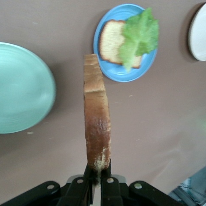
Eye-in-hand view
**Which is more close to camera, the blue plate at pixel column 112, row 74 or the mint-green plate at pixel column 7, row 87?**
the mint-green plate

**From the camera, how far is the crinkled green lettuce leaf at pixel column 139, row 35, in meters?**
0.427m

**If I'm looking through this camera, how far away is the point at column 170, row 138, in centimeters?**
72.1cm

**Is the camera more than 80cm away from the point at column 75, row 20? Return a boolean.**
false

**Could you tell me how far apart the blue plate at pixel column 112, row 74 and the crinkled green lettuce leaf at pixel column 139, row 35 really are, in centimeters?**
12.2cm

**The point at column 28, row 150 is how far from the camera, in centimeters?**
45.3cm

